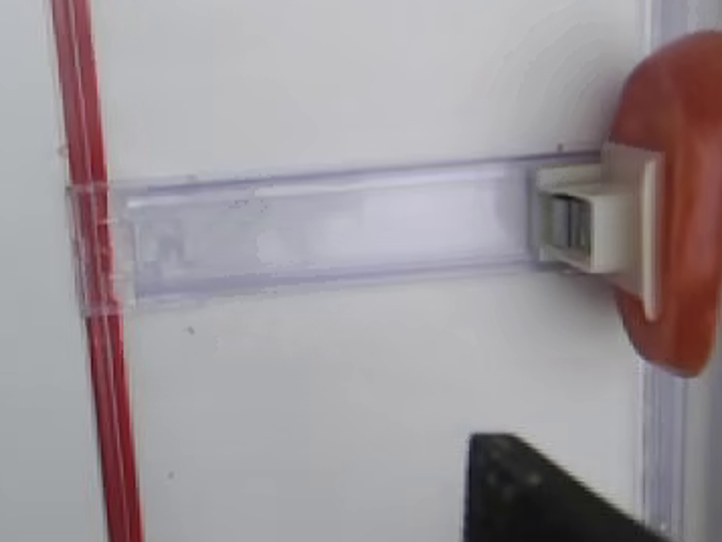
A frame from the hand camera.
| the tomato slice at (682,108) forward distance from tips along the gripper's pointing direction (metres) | 0.12 |
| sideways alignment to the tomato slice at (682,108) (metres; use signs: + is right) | 0.11 |
